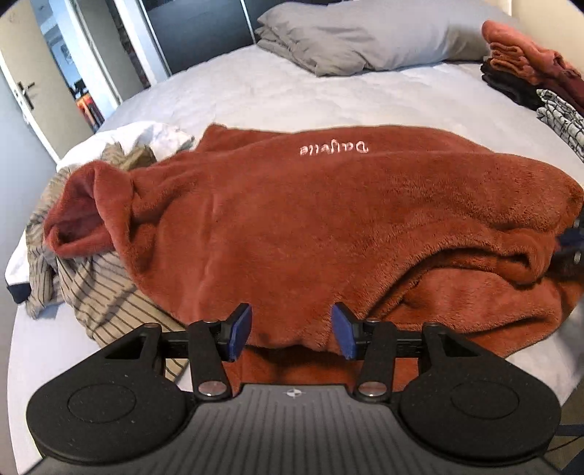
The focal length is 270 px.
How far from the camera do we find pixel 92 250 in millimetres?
254

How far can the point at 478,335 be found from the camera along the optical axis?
0.567 ft

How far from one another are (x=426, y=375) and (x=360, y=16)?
0.917 meters

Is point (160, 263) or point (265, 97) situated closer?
point (160, 263)

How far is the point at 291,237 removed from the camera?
195mm

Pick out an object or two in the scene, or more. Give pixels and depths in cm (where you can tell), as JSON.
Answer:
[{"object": "rust-orange fleece sweater", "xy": [292, 227], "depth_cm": 19.8}, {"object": "white bed", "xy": [256, 91], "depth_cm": 61.6}, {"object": "door", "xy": [26, 91]}, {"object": "striped beige garment", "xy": [91, 292], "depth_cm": 25.6}]

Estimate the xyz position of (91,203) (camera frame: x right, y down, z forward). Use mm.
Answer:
(-224, -47, 239)

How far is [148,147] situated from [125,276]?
0.247 metres

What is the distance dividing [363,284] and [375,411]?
0.123 meters

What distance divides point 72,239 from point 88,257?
0.032 meters

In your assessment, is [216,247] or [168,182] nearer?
[216,247]

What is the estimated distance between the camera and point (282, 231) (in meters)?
0.199

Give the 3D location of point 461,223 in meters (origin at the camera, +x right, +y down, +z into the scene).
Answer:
(0.124, -0.016, 0.176)

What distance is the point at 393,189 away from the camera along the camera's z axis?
18.7cm

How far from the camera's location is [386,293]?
0.585ft

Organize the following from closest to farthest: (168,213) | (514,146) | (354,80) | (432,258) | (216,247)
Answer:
(432,258) < (216,247) < (168,213) < (514,146) < (354,80)

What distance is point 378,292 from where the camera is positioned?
17.0 centimetres

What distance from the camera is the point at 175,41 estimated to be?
5.150 feet
